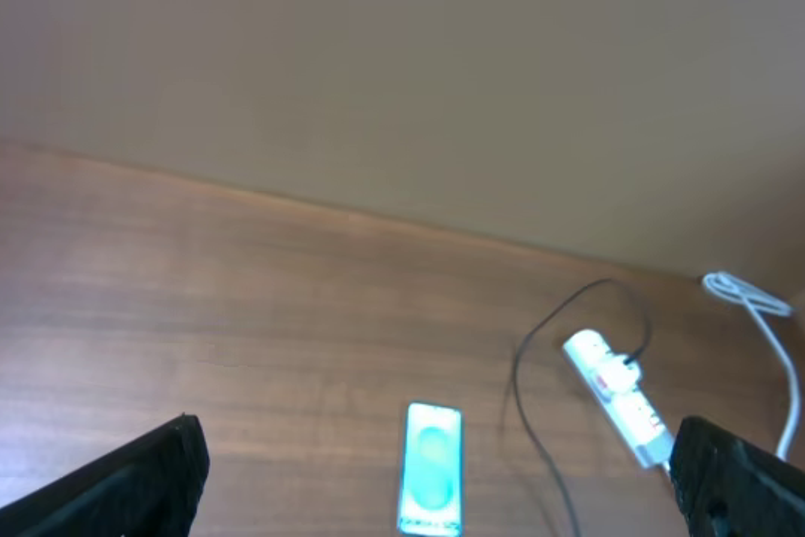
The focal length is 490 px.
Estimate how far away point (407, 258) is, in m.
0.750
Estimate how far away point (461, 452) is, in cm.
58.9
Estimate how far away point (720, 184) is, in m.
0.771
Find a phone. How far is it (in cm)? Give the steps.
Pixel: (433, 476)
Edges: (403, 469), (461, 469)
Apparent size = 461 - 403 = 58 px
Actual size: about 7.0 cm
Distance from the camera = focal length * actual size / apparent size = 490 * 7.0 / 58 = 59.1 cm
